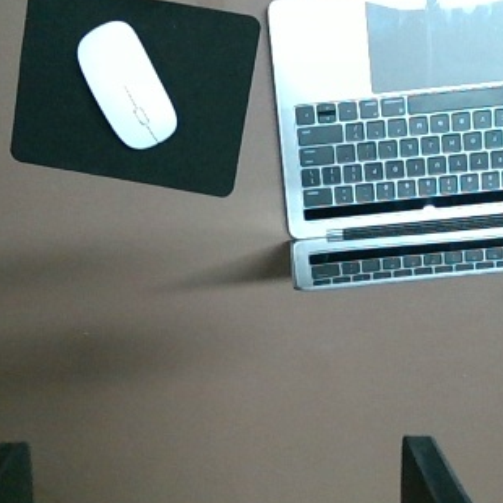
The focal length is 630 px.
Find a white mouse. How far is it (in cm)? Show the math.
Pixel: (116, 64)
Edge pixels: (97, 28), (155, 144)
Apparent size = √((155 - 97)² + (144 - 28)²) = 130 px
Actual size ≈ 11.0 cm
Depth = focal length × actual size / apparent size = 630 × 11.0 / 130 = 53.3 cm
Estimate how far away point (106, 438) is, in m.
0.612
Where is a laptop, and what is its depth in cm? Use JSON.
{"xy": [451, 112], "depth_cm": 55.1}
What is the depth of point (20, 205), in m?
0.578
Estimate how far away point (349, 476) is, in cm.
61.4
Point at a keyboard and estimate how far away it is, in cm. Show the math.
Pixel: (498, 143)
Edge pixels: (448, 91), (459, 204)
Apparent size = √((459 - 448)² + (204 - 91)²) = 114 px
Actual size ≈ 10.0 cm
Depth = focal length × actual size / apparent size = 630 × 10.0 / 114 = 55.3 cm
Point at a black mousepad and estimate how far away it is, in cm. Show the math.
Pixel: (202, 51)
Edge pixels: (19, 69), (245, 107)
Apparent size = √((245 - 19)² + (107 - 69)²) = 229 px
Actual size ≈ 20.4 cm
Depth = focal length × actual size / apparent size = 630 × 20.4 / 229 = 56.1 cm
